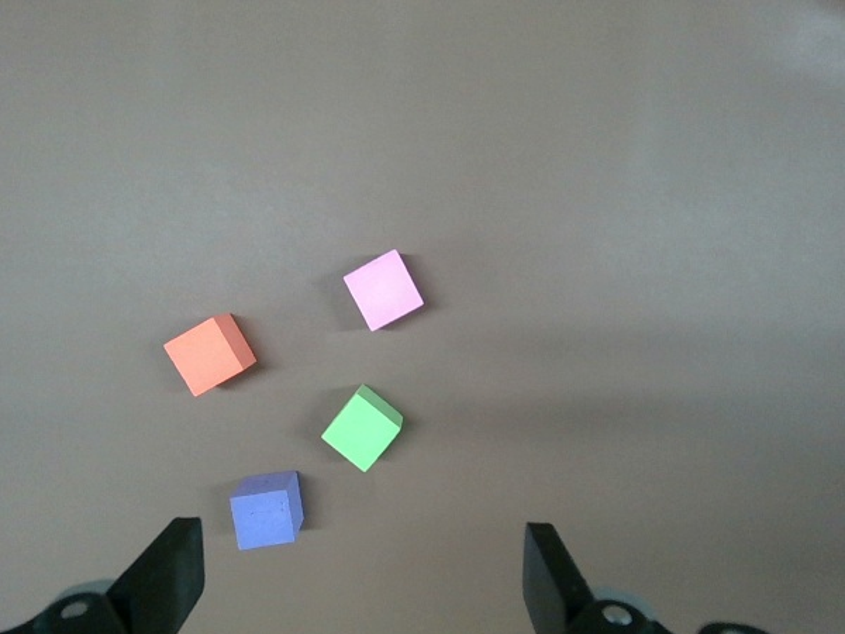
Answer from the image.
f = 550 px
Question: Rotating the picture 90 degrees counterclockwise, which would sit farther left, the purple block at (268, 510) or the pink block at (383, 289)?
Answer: the pink block

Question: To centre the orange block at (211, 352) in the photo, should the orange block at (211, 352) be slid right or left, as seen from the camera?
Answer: right

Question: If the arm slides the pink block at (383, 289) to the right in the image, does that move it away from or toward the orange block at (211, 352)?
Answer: away from

